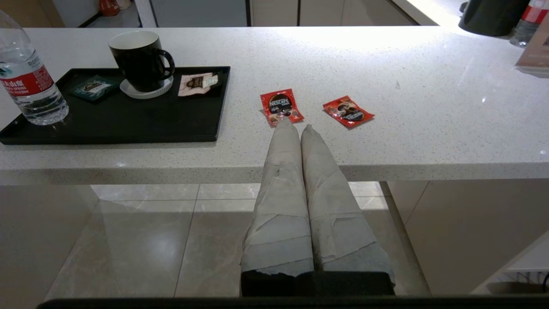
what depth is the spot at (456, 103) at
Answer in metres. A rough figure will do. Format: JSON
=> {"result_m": 0.55}
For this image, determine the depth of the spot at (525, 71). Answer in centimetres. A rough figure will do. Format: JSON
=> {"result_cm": 65}
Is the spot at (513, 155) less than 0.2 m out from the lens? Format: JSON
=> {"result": false}
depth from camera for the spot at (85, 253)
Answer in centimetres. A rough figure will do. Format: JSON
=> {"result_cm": 122}
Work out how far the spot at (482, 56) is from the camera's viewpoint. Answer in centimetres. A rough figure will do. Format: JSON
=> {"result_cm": 71}
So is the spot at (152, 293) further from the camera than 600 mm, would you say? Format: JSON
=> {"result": true}
